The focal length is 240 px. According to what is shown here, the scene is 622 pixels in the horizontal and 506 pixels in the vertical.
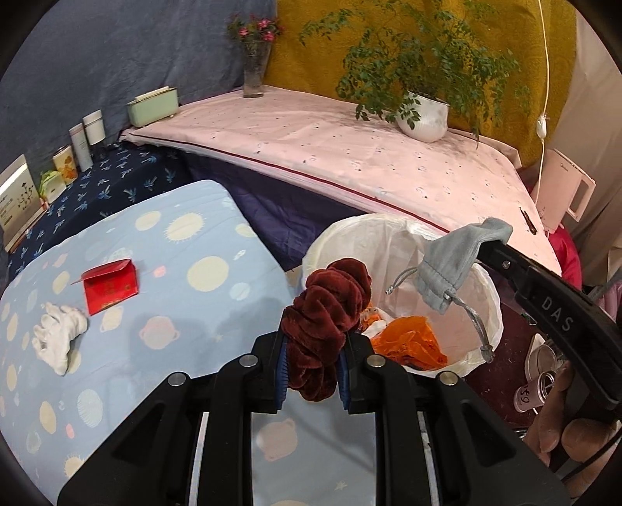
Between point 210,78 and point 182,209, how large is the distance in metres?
0.931

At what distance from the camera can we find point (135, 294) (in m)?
0.236

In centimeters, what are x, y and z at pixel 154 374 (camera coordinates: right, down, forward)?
(-15.8, 12.2, 17.8)

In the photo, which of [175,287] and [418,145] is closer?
[175,287]

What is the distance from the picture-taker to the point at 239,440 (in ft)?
0.145

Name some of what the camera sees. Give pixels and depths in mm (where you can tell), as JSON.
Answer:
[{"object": "dark red velvet scrunchie", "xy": [325, 315], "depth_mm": 89}, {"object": "red envelope", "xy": [110, 285], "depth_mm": 224}, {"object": "orange plastic trash", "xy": [408, 343], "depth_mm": 272}, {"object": "white-lined trash bin", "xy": [487, 284], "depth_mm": 260}, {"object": "white crumpled glove", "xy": [58, 335]}, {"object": "blue spotted cloth", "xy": [218, 312], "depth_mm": 238}]

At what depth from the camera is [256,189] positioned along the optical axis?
68.2 centimetres

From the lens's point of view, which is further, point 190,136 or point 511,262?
point 190,136

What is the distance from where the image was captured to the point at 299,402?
0.182 m

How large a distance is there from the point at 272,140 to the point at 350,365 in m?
0.482

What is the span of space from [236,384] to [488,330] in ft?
0.917

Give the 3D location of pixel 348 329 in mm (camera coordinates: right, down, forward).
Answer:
(15, 31, 93)

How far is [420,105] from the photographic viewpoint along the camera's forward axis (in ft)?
1.686

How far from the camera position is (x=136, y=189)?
56.2 centimetres

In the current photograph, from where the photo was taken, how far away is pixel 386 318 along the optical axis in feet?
1.380

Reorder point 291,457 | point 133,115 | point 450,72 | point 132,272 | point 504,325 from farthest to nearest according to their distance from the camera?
point 133,115
point 504,325
point 450,72
point 132,272
point 291,457

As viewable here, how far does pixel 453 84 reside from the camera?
0.397m

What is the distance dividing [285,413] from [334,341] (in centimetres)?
14.0
